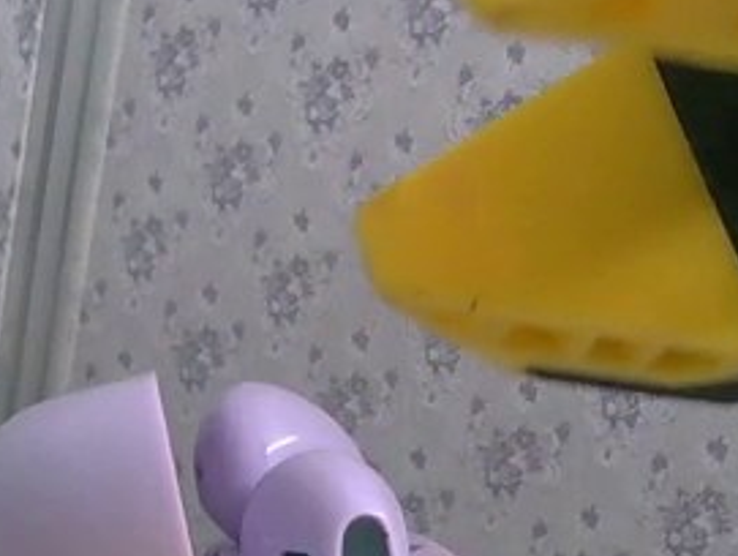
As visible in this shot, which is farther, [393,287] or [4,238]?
[4,238]

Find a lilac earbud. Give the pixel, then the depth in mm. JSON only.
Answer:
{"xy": [325, 519], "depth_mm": 77}

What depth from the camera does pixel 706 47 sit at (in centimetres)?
9.7

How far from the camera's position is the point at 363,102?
0.692 m

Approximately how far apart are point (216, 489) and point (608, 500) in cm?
59.3

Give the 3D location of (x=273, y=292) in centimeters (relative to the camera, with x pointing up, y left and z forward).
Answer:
(-1.1, 6.5, 72.3)

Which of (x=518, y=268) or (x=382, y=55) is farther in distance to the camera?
(x=382, y=55)

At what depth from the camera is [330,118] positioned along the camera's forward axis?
2.300 feet

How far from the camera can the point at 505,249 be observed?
16.0 centimetres

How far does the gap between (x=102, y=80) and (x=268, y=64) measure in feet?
0.416

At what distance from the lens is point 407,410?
2.264 feet

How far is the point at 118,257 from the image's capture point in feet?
2.529

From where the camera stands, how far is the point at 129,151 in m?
0.761

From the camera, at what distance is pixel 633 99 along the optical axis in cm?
17.5

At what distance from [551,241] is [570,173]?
0.041ft

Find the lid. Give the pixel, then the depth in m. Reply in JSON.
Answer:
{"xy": [91, 519], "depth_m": 0.073}

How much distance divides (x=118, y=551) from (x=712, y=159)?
12.8 cm

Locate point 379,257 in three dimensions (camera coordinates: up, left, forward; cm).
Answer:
(0.3, -0.1, 15.6)
